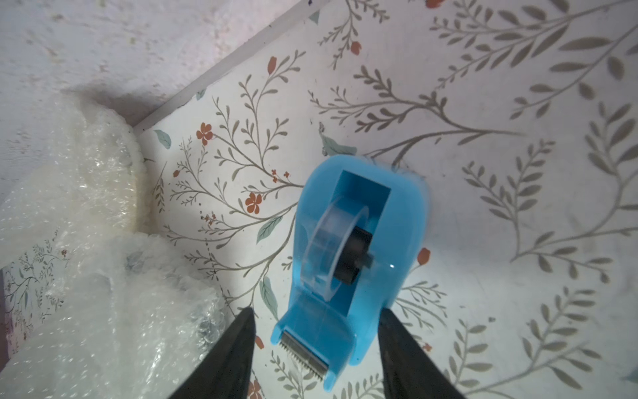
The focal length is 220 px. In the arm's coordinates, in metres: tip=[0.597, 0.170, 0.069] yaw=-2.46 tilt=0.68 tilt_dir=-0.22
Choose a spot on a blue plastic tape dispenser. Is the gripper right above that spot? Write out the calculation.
Blue plastic tape dispenser: pixel (364, 205)
Where the gripper would land: (335, 304)
Offset right in the picture ≈ 0.018 m
Offset up in the picture ≈ 0.047 m
Picture right, in the arm's axes = (cos(yaw), sin(yaw)) = (cos(-2.46), sin(-2.46)) = (-0.777, -0.630)
Picture up, in the arm's axes = (-sin(yaw), cos(yaw)) = (0.630, -0.777)
Move = offset right · picture right + offset up · picture up = 0.018 · (-0.777, -0.630) + 0.047 · (0.630, -0.777) = (0.016, -0.048) m
Target = tip + move = (0.597, 0.170) + (0.016, -0.048) = (0.613, 0.122) m
Distance to move = √(0.016² + (-0.048)²) = 0.051 m
Lined up (within 0.02 m)? 0.051 ≥ 0.02, so no
